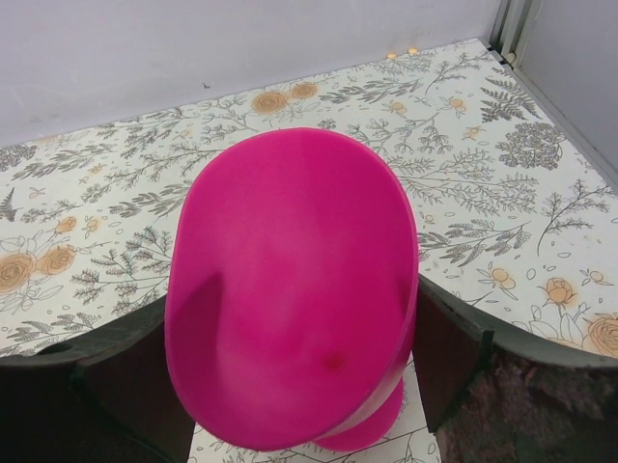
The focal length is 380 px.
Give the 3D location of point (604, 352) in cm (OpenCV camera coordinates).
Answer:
(18.3, 7.3, 23.3)

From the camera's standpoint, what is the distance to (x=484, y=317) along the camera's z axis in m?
0.10

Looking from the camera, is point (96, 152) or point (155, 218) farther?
point (96, 152)

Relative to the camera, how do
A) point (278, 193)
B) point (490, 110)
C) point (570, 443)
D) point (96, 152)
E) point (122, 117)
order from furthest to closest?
1. point (122, 117)
2. point (96, 152)
3. point (490, 110)
4. point (278, 193)
5. point (570, 443)

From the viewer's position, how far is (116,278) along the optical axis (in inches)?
12.08

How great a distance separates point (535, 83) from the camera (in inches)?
17.14

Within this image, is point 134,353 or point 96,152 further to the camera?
point 96,152

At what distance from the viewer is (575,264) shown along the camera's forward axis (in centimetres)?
26.8

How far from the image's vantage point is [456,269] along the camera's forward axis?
27.7 cm

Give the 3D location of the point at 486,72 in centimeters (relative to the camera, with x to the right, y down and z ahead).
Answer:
(18.6, -17.5, 40.2)

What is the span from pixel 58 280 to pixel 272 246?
0.26 metres

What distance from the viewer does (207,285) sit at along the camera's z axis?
13.0 centimetres

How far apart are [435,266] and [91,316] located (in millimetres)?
265

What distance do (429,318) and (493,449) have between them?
0.144 feet

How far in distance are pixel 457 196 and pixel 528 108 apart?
13.7 cm

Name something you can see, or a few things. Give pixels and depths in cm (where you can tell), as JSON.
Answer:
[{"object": "pink wine glass", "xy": [290, 289]}, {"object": "table", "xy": [483, 193], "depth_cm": 31.2}]

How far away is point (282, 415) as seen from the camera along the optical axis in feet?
0.38

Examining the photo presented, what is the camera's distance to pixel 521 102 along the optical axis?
0.37 metres
